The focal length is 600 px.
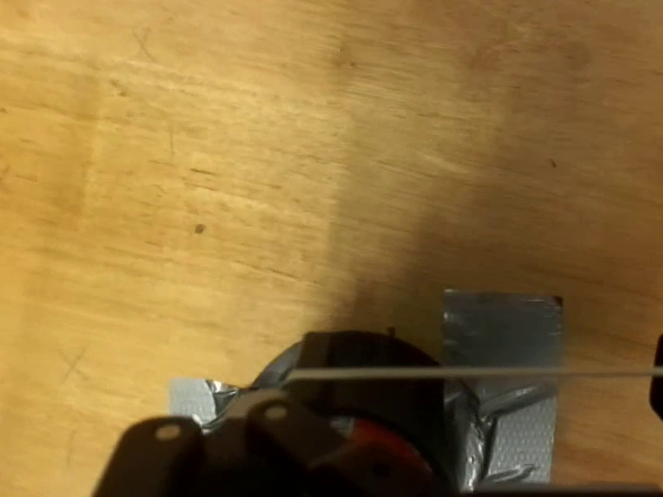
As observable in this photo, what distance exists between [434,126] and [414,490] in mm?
184

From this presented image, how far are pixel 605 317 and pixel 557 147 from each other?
72 millimetres

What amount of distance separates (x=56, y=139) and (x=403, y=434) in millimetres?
193

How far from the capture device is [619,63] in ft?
0.765

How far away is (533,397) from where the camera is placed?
0.244 meters

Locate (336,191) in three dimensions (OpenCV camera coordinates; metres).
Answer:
(0.002, -0.024, 0.254)

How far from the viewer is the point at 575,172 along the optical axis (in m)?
0.238

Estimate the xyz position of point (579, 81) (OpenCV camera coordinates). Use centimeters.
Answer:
(9.9, -6.7, 23.6)

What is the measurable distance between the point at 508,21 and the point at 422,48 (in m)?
0.036

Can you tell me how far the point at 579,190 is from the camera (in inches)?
9.37

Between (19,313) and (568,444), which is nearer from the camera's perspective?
(568,444)

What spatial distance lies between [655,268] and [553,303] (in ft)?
0.140

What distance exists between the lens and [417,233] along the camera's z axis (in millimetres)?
250

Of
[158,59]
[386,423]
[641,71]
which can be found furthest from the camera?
[158,59]

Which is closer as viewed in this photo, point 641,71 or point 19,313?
point 641,71

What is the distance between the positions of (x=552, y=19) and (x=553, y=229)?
8.4cm

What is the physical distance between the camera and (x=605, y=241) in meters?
0.238

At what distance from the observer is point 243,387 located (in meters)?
0.267

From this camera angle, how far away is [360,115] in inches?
9.86

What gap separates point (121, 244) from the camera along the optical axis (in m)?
0.272

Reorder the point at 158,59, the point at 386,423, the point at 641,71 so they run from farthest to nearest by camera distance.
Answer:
the point at 158,59 > the point at 641,71 > the point at 386,423

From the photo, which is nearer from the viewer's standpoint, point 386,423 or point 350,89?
point 386,423

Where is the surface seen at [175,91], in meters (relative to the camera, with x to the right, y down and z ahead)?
(-0.065, -0.066, 0.263)
